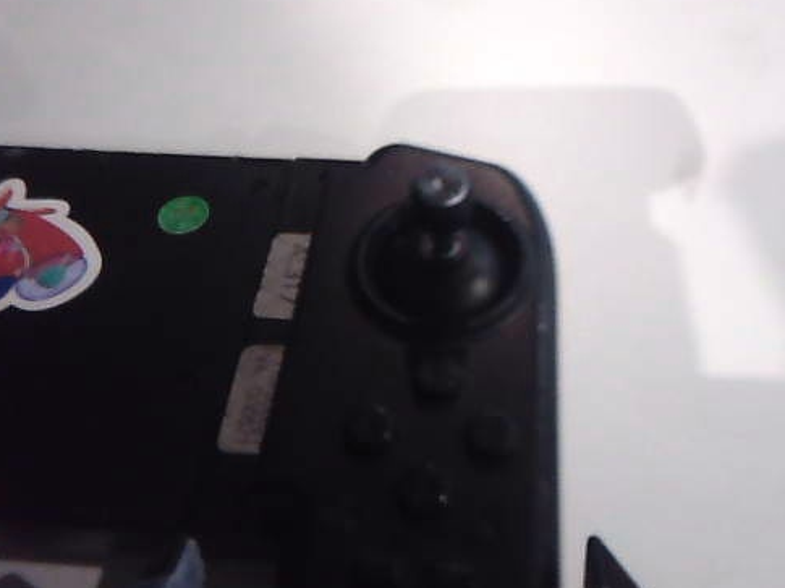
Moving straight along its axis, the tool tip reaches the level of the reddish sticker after 5.9cm.
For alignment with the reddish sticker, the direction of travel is left.
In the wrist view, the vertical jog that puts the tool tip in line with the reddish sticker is 0.9cm up.
